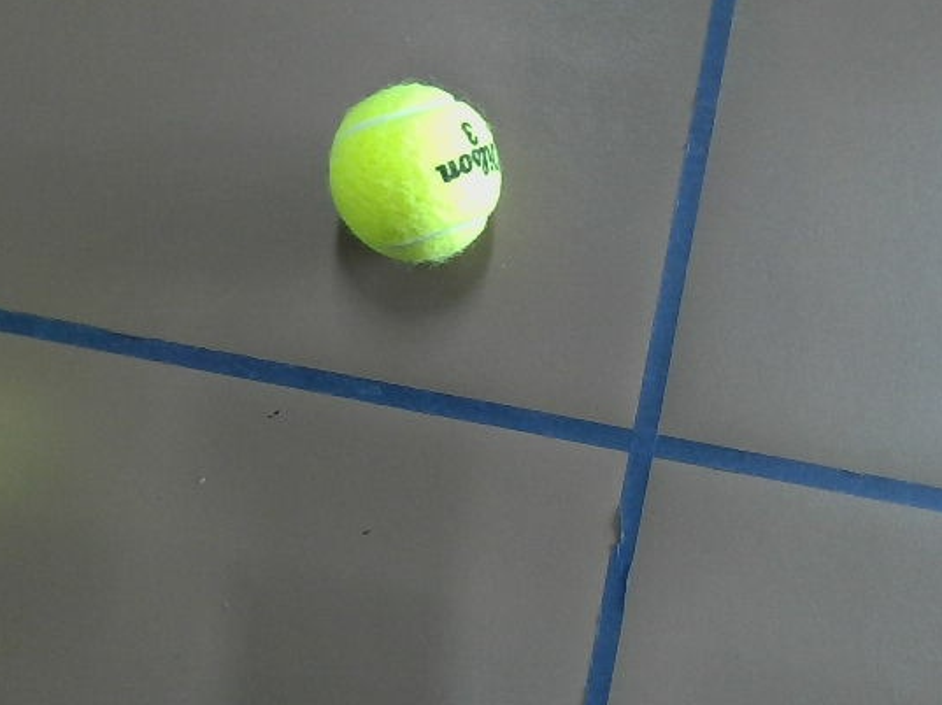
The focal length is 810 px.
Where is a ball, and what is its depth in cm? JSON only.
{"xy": [416, 174], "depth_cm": 29.5}
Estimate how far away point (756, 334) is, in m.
0.35
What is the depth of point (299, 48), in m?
0.36
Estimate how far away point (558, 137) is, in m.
0.36
